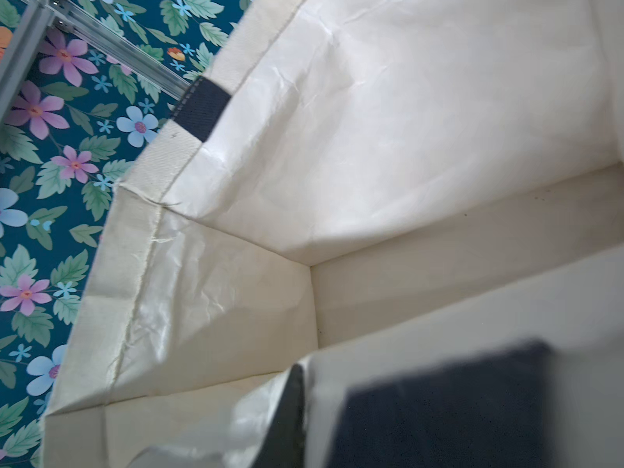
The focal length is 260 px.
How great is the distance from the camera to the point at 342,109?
183 millimetres

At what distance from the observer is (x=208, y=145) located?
0.579 ft

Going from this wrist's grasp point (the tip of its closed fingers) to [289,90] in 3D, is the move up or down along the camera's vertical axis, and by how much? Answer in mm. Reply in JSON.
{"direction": "up", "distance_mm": 134}

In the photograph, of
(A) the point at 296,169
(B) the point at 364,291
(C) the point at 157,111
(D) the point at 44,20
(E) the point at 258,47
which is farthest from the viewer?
(C) the point at 157,111

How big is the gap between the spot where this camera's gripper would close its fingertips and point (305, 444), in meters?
0.03

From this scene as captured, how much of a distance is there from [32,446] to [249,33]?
0.76m

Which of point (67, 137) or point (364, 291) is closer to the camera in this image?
point (364, 291)

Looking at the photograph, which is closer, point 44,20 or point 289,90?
point 289,90

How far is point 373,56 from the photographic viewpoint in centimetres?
15.4

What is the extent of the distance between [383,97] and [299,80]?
56 mm

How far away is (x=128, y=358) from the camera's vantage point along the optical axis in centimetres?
17.3

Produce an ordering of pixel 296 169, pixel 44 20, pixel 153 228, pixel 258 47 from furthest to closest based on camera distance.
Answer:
pixel 44 20 → pixel 296 169 → pixel 153 228 → pixel 258 47

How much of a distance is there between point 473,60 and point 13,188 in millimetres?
695

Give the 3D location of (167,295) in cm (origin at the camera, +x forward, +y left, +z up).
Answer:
(19.1, 10.7, -4.2)

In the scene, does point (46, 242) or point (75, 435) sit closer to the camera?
point (75, 435)

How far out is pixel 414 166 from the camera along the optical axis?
0.704 feet

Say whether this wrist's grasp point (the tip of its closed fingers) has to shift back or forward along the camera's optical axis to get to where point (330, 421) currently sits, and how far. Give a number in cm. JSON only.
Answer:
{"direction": "back", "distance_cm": 2.3}

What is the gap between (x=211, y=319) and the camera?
0.22 metres

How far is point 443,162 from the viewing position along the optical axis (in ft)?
0.68

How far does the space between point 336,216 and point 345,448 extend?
0.723 feet

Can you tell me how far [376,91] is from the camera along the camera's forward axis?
170 mm

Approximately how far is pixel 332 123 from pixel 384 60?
5.0cm

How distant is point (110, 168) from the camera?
55.0 cm

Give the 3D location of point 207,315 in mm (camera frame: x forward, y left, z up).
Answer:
(219, 88, -64)

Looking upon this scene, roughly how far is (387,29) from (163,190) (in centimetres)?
17.0

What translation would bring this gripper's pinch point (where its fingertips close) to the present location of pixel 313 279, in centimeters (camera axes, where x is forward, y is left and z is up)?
(26.4, -0.4, -0.8)

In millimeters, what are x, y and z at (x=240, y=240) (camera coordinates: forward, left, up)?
(262, 72, -5)
